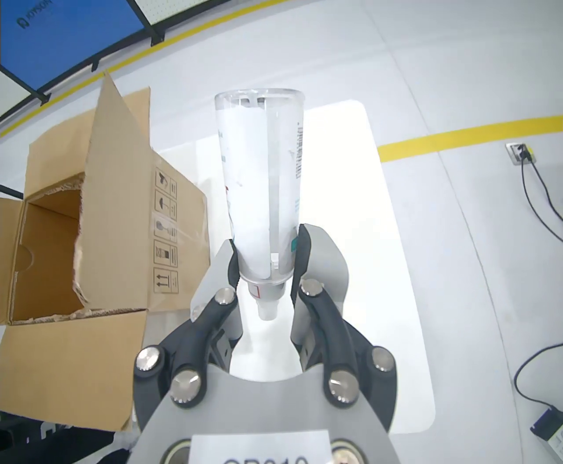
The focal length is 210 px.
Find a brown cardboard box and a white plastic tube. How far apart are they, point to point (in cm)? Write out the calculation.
Brown cardboard box: pixel (106, 241), depth ≈ 20.4 cm
White plastic tube: pixel (261, 123), depth ≈ 7.7 cm
Difference in the image plane ≈ 16.7 cm
Depth difference = 20.4 − 7.7 = 12.7 cm
Distance = √(difference in the image plane² + depth difference²) = √(16.7² + 12.7²) = 21.0 cm
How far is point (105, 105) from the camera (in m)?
0.21
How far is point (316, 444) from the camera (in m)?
0.05
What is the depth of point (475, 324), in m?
0.79
